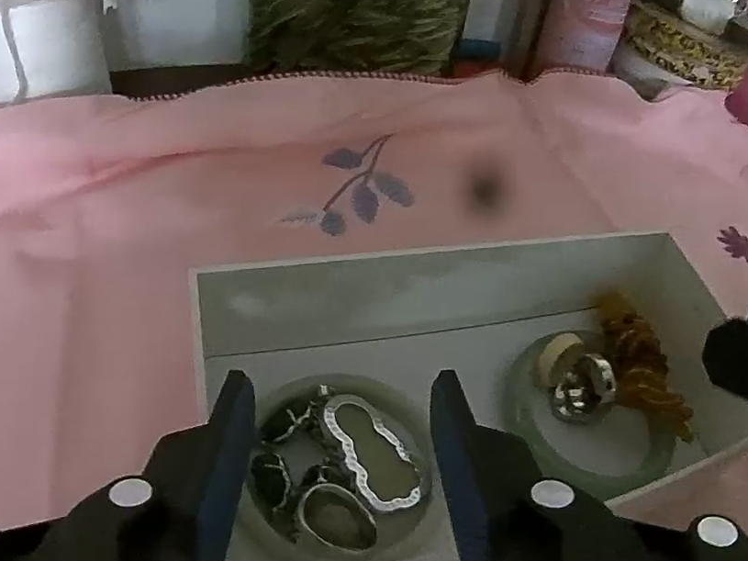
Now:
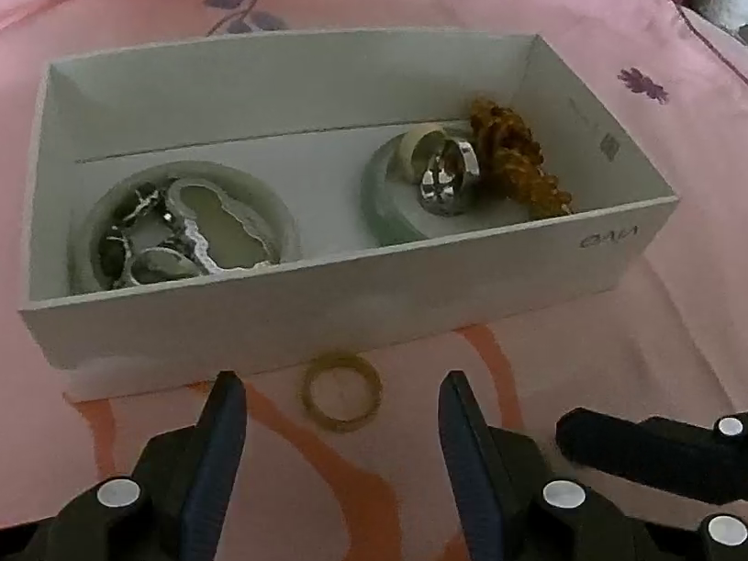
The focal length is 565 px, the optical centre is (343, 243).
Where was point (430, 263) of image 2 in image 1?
hidden
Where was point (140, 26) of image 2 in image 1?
[262, 187]
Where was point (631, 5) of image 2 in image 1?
[729, 150]
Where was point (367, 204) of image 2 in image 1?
[507, 413]
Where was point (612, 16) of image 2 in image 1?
[710, 163]
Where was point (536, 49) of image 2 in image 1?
[664, 249]
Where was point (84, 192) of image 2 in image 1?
hidden
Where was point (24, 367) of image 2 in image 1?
out of view
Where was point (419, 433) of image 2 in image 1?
out of view
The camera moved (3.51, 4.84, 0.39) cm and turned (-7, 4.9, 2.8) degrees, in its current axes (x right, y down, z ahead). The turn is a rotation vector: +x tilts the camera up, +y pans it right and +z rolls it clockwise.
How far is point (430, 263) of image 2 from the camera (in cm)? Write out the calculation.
Same point in image 1: hidden, so can't triangulate
Depth by eye ~ 13.4 cm
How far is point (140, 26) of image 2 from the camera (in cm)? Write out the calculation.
Same point in image 1: (262, 187)
Lens distortion: too large to triangulate
Depth by eye ~ 23.8 cm
